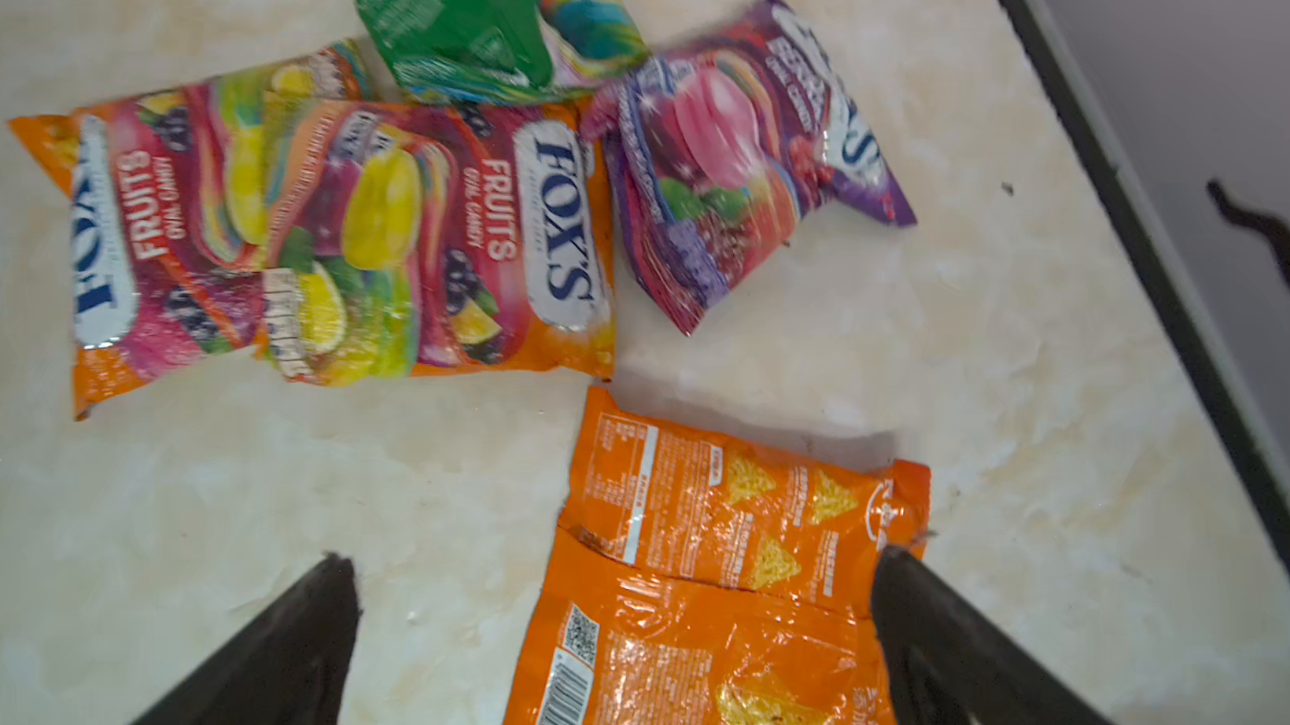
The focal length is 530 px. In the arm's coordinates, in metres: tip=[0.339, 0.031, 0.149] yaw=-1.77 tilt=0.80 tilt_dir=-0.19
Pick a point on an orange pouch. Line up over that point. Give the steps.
Orange pouch: pixel (719, 509)
Spot straight below the gripper: (617, 529)
Offset right in the image ≈ 0.039 m
Offset up in the image ≈ 0.007 m
Image right, in the arm's axes = (cos(yaw), sin(yaw)) = (cos(-1.77), sin(-1.77)) = (-0.198, -0.980)
Image up, in the arm's axes = (-sin(yaw), cos(yaw)) = (0.980, -0.198)
Move = offset right × image right + offset up × image up = 0.039 × (-0.198, -0.980) + 0.007 × (0.980, -0.198) = (-0.001, -0.040) m
New position = tip + move = (0.339, 0.031) + (-0.001, -0.040) = (0.338, -0.009) m
Distance to move = √((-0.001)² + (-0.040)²) = 0.040 m
Lined up to begin with (within 0.02 m)? 0.040 ≥ 0.02, so no
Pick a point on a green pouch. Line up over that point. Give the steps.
Green pouch: pixel (493, 15)
Spot straight below the gripper: (617, 529)
Offset right in the image ≈ -0.061 m
Offset up in the image ≈ 0.213 m
Image right, in the arm's axes = (cos(yaw), sin(yaw)) = (cos(-1.77), sin(-1.77)) = (-0.198, -0.980)
Image up, in the arm's axes = (-sin(yaw), cos(yaw)) = (0.980, -0.198)
Move = offset right × image right + offset up × image up = -0.061 × (-0.198, -0.980) + 0.213 × (0.980, -0.198) = (0.221, 0.018) m
New position = tip + move = (0.339, 0.031) + (0.221, 0.018) = (0.560, 0.049) m
Distance to move = √(0.221² + 0.018²) = 0.222 m
Lined up to begin with (within 0.02 m)? 0.222 ≥ 0.02, so no
